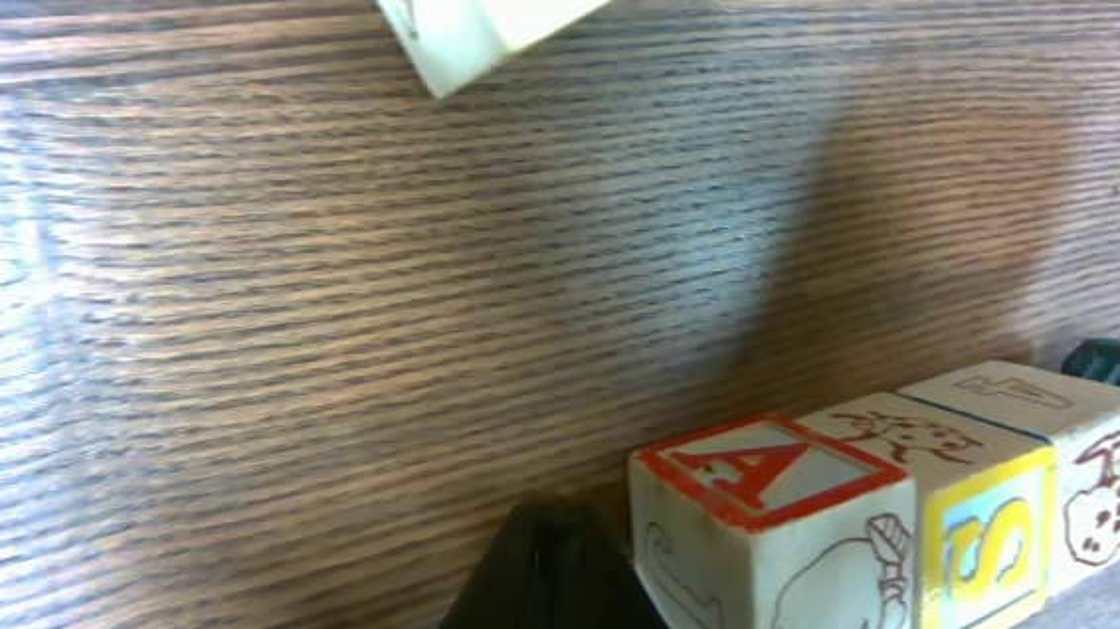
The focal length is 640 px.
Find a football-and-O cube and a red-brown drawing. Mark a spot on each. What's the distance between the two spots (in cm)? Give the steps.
Football-and-O cube: pixel (776, 556), depth ≈ 7.9 cm
Red-brown drawing: pixel (1101, 509), depth ≈ 10.7 cm
Offset across the image ≈ 6.5 cm
Depth offset = 10.7 - 7.9 = 2.8 cm
Straight-line distance = √(offset across the image² + depth offset²) = √(6.5² + 2.8²) = 7.1 cm
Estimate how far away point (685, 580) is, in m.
0.091
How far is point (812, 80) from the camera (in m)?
0.107
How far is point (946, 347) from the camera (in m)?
0.131
